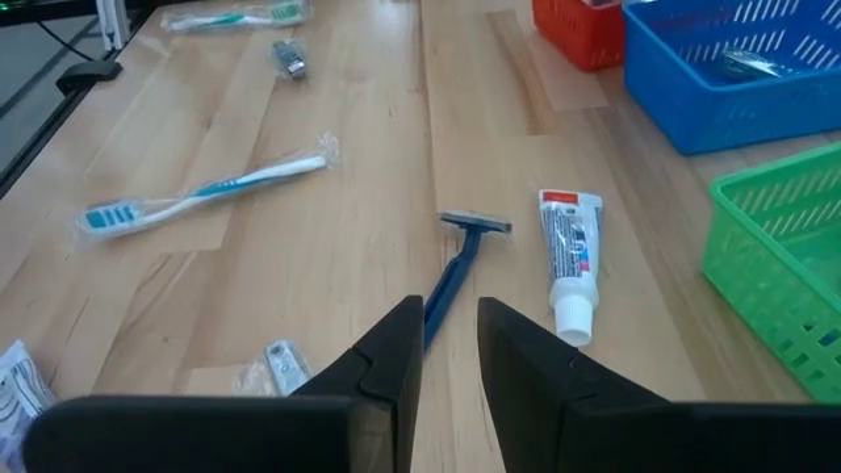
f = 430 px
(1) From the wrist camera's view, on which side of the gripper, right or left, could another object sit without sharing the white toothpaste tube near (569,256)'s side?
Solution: left
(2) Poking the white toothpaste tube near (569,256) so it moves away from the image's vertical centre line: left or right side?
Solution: left
